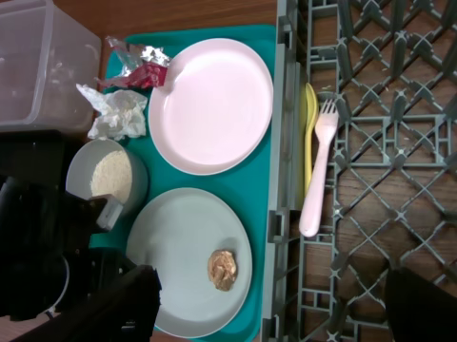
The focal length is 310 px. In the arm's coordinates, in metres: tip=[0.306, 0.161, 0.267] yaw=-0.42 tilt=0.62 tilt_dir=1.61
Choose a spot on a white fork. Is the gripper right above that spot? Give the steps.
White fork: pixel (326, 128)
Where the gripper would land: (342, 228)
Gap right in the picture: about -0.015 m
Gap up in the picture: about 0.109 m
Picture right, in the arm's axes = (cos(yaw), sin(yaw)) = (cos(-0.42), sin(-0.42)) = (0.913, -0.408)
Picture up, in the arm's axes = (-sin(yaw), cos(yaw)) = (0.408, 0.913)
Move = gap right * picture right + gap up * picture up = -0.015 * (0.913, -0.408) + 0.109 * (0.408, 0.913) = (0.031, 0.106) m
Target = tip + move = (0.306, 0.161) + (0.031, 0.106) = (0.337, 0.267) m
Length of the move = sqrt(0.031^2 + 0.106^2) = 0.110 m
Lined up (within 0.02 m)? 0.110 >= 0.02, so no
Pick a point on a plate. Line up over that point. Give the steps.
Plate: pixel (211, 101)
Where the gripper would land: (342, 228)
Gap right in the picture: about -0.174 m
Gap up in the picture: about 0.167 m
Picture right, in the arm's axes = (cos(yaw), sin(yaw)) = (cos(-0.42), sin(-0.42)) = (0.913, -0.408)
Picture up, in the arm's axes = (-sin(yaw), cos(yaw)) = (0.408, 0.913)
Move = gap right * picture right + gap up * picture up = -0.174 * (0.913, -0.408) + 0.167 * (0.408, 0.913) = (-0.091, 0.223) m
Target = tip + move = (0.306, 0.161) + (-0.091, 0.223) = (0.215, 0.384) m
Length of the move = sqrt((-0.091)^2 + 0.223^2) = 0.241 m
Lined up before the move (within 0.02 m)? 0.241 >= 0.02, so no
